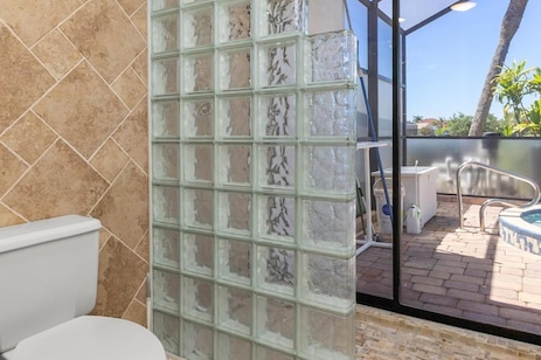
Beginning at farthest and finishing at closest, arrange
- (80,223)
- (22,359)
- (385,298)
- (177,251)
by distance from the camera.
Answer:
1. (385,298)
2. (177,251)
3. (80,223)
4. (22,359)

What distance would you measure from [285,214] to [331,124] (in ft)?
1.35

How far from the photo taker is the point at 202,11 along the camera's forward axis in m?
1.75

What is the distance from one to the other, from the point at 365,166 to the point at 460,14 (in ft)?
3.60

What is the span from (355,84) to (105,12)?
1133 mm

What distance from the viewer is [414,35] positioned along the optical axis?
2.18m

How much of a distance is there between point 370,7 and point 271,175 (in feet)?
4.45

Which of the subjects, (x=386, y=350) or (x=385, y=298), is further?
(x=385, y=298)

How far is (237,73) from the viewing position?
1677mm

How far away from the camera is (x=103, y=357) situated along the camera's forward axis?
1235 mm

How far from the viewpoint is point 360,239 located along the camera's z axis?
273cm

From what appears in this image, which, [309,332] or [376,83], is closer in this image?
[309,332]

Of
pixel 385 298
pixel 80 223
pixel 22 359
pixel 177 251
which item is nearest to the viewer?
pixel 22 359

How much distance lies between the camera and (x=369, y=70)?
2427 mm

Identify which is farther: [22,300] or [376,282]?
[376,282]

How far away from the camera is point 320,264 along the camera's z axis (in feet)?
5.00

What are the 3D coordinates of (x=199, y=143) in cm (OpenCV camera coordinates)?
(-32, -17, 179)

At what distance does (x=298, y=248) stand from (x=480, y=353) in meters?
1.12

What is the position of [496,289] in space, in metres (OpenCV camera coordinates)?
(1.25, 0.60, 2.17)

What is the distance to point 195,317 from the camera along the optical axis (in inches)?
73.5

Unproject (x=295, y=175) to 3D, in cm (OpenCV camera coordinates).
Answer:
(10, -2, 154)

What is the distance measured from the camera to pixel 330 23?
249 centimetres

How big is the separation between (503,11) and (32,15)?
86.2 inches
